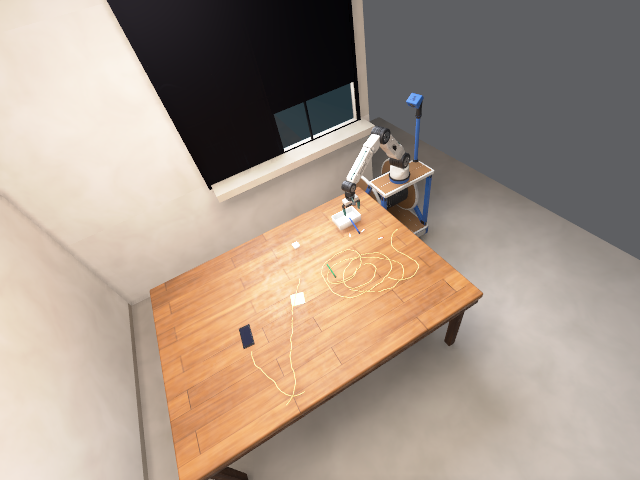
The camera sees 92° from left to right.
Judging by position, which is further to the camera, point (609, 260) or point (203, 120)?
point (609, 260)

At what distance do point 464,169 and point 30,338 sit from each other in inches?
170.63

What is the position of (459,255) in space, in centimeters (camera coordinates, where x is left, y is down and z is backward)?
(-136.4, 15.2, -303.2)

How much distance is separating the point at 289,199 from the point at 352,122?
105.8cm

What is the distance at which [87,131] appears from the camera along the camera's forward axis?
2.233 meters

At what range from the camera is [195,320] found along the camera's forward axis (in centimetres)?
214.2

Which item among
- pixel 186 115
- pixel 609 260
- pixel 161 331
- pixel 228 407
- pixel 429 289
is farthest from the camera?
pixel 609 260

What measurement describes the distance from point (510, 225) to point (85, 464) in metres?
3.844

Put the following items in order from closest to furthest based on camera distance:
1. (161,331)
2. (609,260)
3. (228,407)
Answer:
(228,407) → (161,331) → (609,260)

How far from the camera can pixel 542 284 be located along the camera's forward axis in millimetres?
2683

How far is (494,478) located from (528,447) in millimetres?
300

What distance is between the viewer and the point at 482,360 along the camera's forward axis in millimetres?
2354

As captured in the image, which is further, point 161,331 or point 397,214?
point 397,214

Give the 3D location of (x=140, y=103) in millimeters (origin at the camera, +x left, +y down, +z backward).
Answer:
(1322, -1005, -2284)

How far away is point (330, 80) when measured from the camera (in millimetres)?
2846

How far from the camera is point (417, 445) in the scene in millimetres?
2068

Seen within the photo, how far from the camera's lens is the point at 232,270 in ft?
7.862

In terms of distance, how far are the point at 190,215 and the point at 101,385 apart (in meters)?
1.537

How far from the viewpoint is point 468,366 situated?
7.685ft

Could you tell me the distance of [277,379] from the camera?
1772 millimetres

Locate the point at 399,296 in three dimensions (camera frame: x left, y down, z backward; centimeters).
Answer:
(-51.2, 36.4, -199.7)

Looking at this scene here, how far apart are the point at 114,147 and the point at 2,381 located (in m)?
1.638

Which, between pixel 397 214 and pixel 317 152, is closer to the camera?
pixel 317 152
